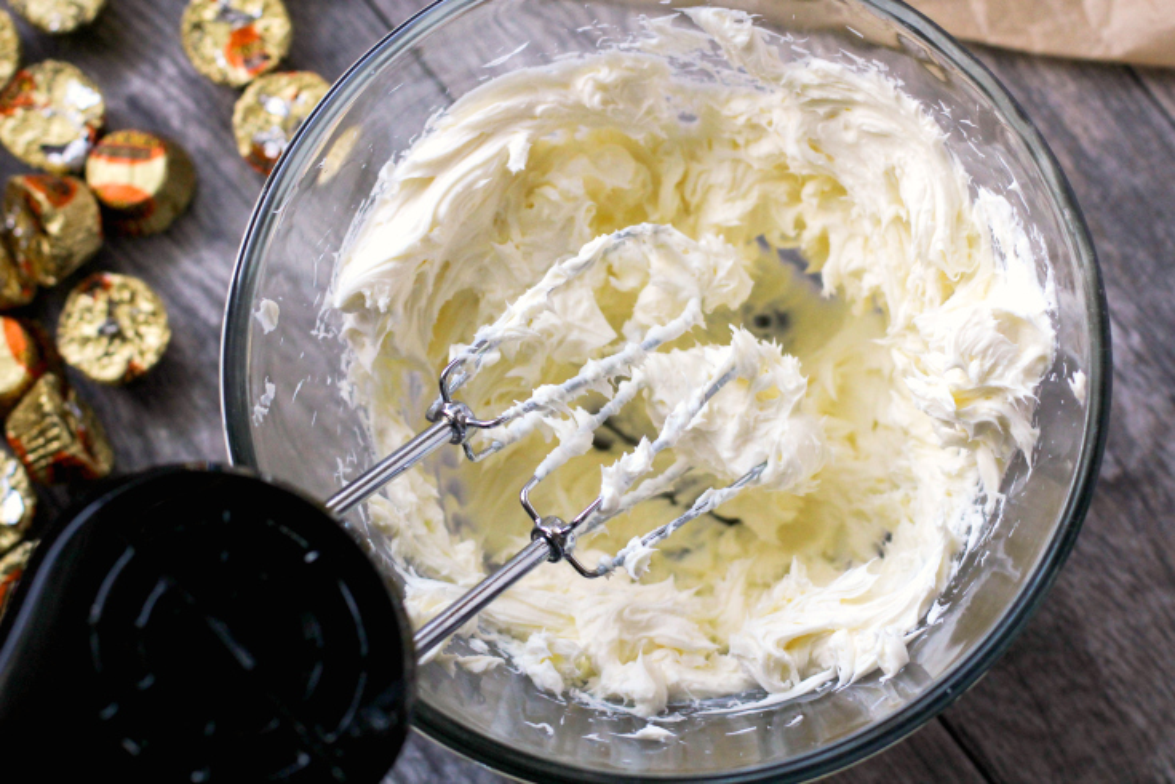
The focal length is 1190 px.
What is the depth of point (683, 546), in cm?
31.6
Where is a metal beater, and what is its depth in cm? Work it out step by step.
Pixel: (549, 525)
Edge pixels: (331, 512), (731, 362)
Span in the image = sqrt((731 - 331)^2 + (512 - 362)^2) = 427 px
Real span: about 9.5 cm
Depth = focal length * real span / span in the image = 1190 * 9.5 / 427 = 26.5 cm
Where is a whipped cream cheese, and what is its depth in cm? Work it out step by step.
Pixel: (712, 296)
Edge pixels: (392, 162), (967, 533)
Span in the image = sqrt((967 - 392)^2 + (533 - 162)^2) = 684 px
Real span: about 17.2 cm
Depth = focal length * real span / span in the image = 1190 * 17.2 / 684 = 29.9 cm
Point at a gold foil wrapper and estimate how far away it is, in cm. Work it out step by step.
Pixel: (112, 328)
Edge pixels: (58, 328), (170, 328)
Span in the image = 170 - 58 = 112 px
Real span: about 3.1 cm
Depth = focal length * real span / span in the image = 1190 * 3.1 / 112 = 32.9 cm
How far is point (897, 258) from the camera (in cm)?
30.0
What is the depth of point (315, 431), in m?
0.284
